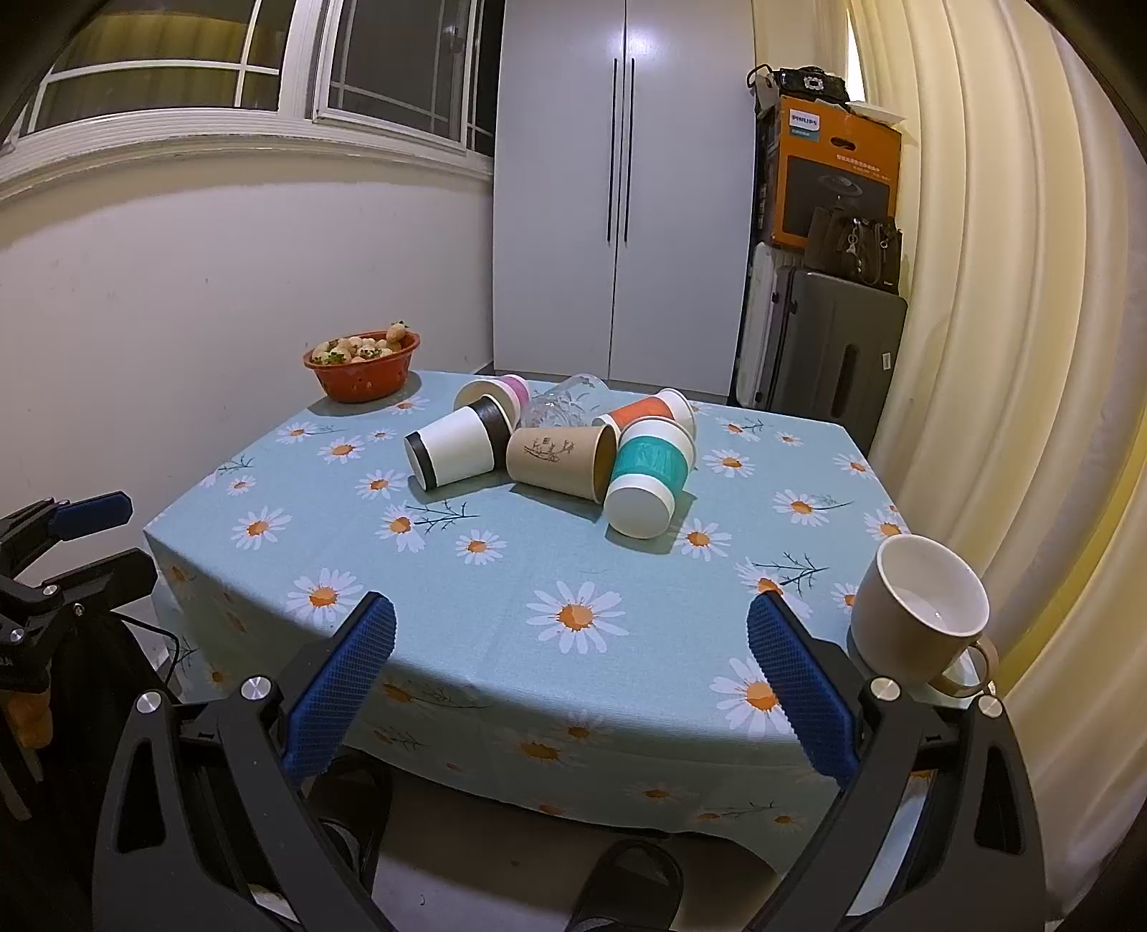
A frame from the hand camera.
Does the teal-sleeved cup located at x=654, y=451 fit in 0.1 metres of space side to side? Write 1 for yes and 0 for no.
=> 1
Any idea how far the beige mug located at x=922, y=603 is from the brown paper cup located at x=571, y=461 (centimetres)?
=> 31.7
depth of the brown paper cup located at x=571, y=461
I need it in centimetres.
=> 36.9
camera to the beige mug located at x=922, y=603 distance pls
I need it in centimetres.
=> 24.8
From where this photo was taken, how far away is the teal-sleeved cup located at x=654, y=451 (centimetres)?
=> 35.7
